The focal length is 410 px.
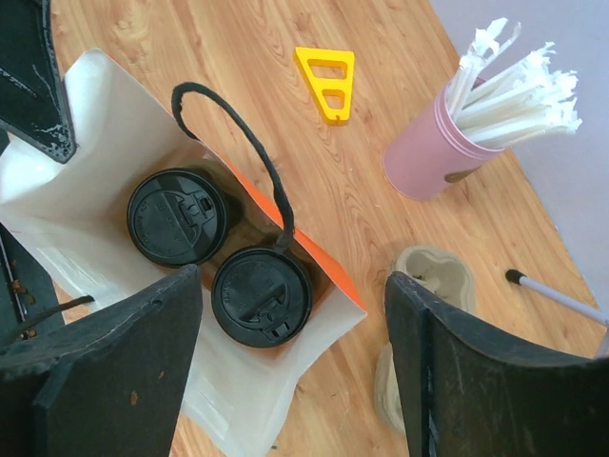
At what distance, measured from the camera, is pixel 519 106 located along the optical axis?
0.43m

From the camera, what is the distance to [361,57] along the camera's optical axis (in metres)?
0.66

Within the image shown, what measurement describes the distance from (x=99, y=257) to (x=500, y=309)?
0.53 m

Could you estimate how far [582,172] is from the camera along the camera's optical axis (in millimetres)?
603

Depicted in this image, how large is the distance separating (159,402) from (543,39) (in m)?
0.70

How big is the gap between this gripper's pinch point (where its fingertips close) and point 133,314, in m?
0.06

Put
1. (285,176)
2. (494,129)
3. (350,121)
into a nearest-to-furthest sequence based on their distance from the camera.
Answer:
1. (494,129)
2. (285,176)
3. (350,121)

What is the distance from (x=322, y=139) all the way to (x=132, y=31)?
299 millimetres

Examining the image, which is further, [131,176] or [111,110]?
[131,176]

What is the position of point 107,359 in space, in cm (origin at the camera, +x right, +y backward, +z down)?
(-3.9, -8.2, 2.6)

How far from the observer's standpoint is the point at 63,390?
0.07 meters

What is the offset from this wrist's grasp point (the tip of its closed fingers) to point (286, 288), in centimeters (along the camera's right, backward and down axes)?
(-1.1, -20.9, 3.6)

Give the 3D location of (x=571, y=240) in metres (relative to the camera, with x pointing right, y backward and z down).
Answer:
(0.433, -0.652, 0.019)

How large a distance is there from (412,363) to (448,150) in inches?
16.88

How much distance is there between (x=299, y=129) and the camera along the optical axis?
587mm

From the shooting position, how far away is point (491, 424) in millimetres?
61

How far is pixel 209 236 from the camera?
361 mm

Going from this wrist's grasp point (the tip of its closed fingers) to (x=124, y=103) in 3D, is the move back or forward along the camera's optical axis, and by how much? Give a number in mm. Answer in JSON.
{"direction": "forward", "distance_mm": 117}

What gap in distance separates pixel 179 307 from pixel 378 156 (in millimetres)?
526

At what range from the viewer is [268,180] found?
1.796 ft

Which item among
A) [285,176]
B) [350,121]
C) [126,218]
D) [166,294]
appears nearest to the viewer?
[166,294]

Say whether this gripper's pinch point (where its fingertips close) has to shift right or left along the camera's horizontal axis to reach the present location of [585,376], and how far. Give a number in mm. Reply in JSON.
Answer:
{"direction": "right", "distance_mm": 34}

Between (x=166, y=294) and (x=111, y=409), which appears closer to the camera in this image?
(x=111, y=409)

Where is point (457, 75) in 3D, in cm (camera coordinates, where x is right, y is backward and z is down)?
(17.3, -45.8, -17.3)

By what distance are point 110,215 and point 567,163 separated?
63.8cm

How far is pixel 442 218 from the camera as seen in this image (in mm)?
610

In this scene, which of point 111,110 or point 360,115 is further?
point 360,115
